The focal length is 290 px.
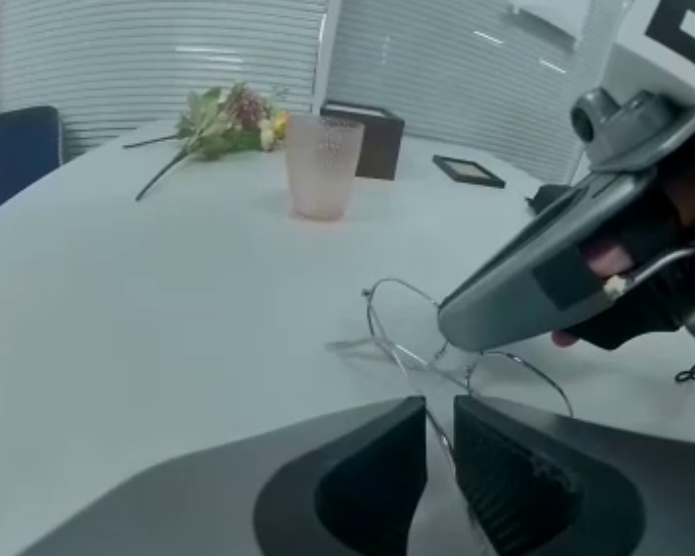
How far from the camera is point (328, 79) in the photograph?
2.437ft

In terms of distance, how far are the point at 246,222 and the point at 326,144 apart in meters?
0.109

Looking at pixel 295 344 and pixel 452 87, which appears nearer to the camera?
pixel 295 344

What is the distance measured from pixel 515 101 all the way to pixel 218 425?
113.6 cm

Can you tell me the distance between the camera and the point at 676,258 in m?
0.056

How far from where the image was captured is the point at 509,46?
691 mm

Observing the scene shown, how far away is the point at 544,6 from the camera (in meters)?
0.590

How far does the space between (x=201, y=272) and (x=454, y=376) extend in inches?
7.61

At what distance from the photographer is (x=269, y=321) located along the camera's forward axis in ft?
0.635

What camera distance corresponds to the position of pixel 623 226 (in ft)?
0.214

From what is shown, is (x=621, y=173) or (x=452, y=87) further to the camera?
(x=452, y=87)

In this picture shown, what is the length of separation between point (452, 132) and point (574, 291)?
3.131 ft

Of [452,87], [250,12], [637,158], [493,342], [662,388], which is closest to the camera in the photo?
[637,158]

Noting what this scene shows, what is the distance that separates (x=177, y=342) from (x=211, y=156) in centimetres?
37.2

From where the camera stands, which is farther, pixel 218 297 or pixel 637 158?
pixel 218 297

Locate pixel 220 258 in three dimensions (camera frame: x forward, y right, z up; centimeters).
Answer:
(24.5, -10.2, 1.5)

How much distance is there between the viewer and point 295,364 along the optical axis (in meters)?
0.168

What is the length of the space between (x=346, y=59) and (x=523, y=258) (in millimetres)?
862

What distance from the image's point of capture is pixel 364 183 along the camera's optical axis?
0.428m

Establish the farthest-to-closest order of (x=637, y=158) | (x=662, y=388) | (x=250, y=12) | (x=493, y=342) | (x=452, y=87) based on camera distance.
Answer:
(x=452, y=87) > (x=250, y=12) > (x=662, y=388) > (x=493, y=342) > (x=637, y=158)

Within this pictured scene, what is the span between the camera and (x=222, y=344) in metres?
0.175

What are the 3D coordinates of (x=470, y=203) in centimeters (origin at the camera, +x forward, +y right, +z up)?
(40.9, 18.0, 11.4)

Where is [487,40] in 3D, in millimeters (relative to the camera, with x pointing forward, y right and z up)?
(683, 382, 747)
